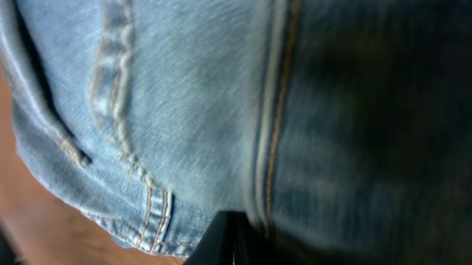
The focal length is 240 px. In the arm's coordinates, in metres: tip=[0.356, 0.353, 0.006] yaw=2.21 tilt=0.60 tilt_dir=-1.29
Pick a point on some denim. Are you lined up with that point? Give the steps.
Denim: pixel (203, 107)
Where the gripper would land if lowered straight down: (244, 209)
Offset right in the image ~ -0.023 m
Offset up in the image ~ 0.042 m
Image right, in the arm's axes = (cos(yaw), sin(yaw)) = (cos(2.21), sin(2.21)) = (-0.597, 0.803)
Image up, in the arm's axes = (-sin(yaw), cos(yaw)) = (-0.803, -0.597)
Move = offset right * image right + offset up * image up = -0.023 * (-0.597, 0.803) + 0.042 * (-0.803, -0.597) = (-0.020, -0.044) m
Goal = tip + move = (0.356, 0.353) + (-0.020, -0.044) = (0.336, 0.309) m
Distance to move = sqrt((-0.020)**2 + (-0.044)**2) = 0.048 m
Lined up (within 0.02 m)? 0.048 >= 0.02, so no
